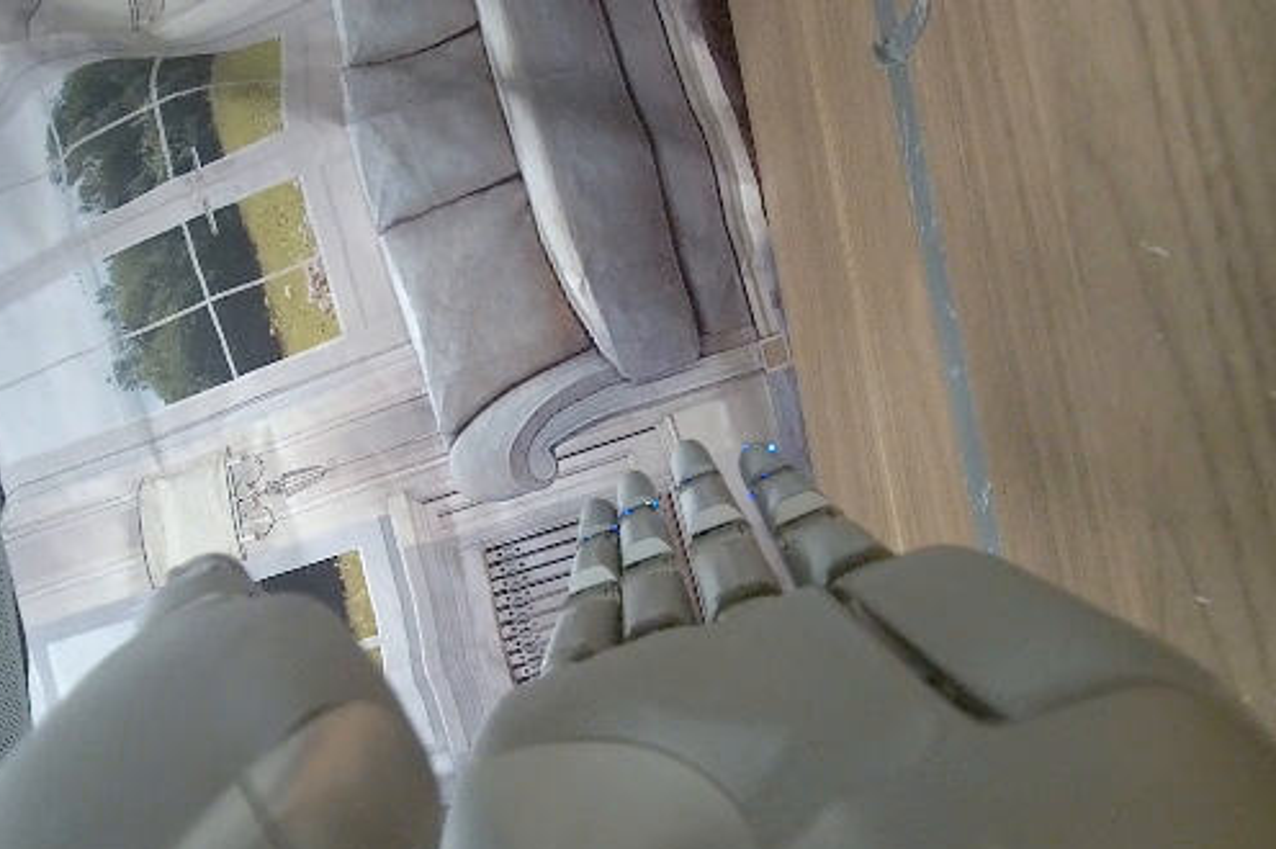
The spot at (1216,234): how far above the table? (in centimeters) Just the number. 0.0
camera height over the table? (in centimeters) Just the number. 12.9
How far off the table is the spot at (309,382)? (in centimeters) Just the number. 46.0
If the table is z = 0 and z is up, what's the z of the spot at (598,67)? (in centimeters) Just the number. 12.5
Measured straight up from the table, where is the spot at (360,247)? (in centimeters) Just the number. 37.9
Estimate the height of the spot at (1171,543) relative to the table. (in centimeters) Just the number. 0.0
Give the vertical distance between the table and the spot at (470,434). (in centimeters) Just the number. 30.4
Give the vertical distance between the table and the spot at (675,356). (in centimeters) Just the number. 10.1
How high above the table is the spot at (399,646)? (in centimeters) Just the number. 40.4
